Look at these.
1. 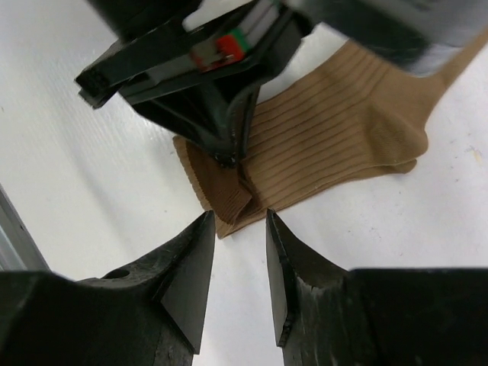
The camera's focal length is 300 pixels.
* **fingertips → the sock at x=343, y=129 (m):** 0.11
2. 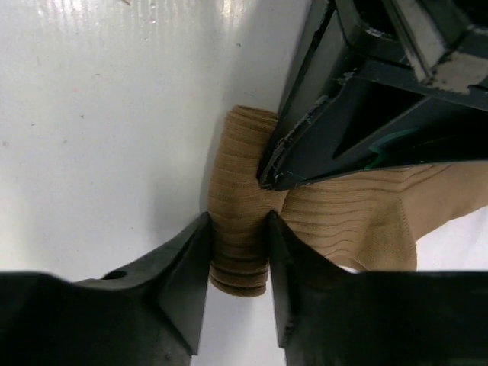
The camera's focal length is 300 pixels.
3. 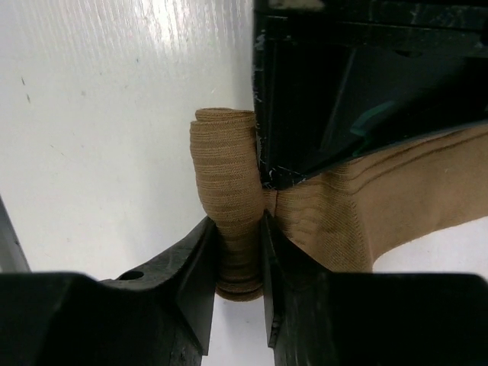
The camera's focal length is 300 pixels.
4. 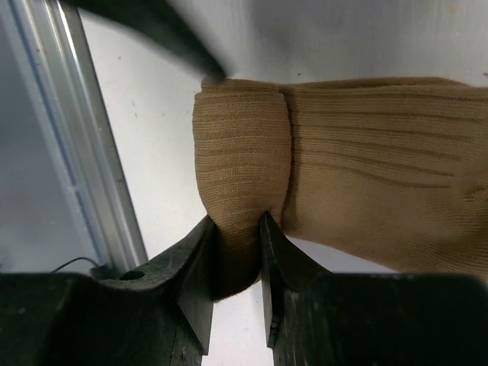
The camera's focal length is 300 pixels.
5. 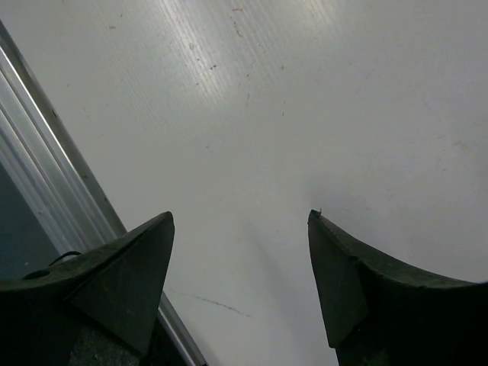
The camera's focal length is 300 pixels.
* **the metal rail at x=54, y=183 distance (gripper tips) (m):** 0.30
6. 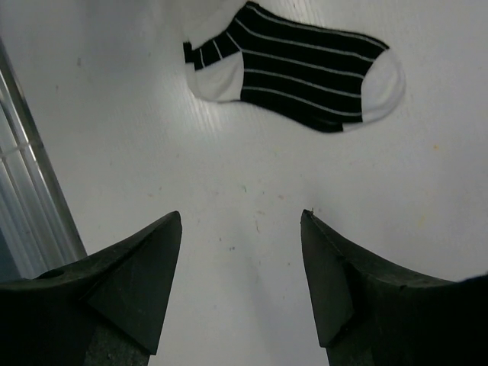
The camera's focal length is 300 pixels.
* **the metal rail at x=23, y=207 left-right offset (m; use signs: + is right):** -0.28
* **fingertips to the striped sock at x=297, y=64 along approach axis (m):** 0.18
